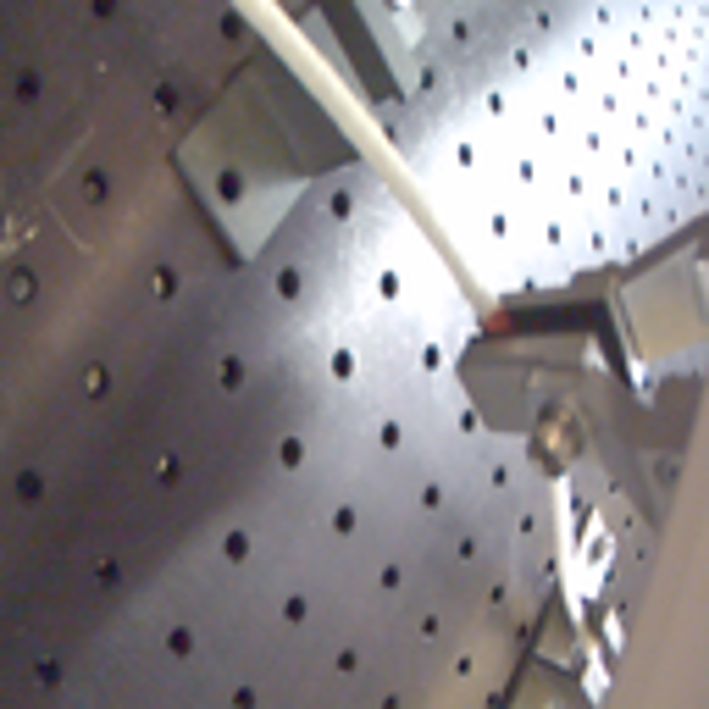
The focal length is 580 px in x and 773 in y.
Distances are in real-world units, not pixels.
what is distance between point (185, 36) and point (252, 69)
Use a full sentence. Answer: The distance of point (185, 36) from point (252, 69) is about 1.9 centimetres.
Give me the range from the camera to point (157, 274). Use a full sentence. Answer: By my estimate, point (157, 274) is 14.3 centimetres from the camera.
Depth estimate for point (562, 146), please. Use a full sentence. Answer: The distance between the lens and point (562, 146) is 23.3 centimetres.
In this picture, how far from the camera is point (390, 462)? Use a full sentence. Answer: The z-distance from the camera to point (390, 462) is 18.1 centimetres.
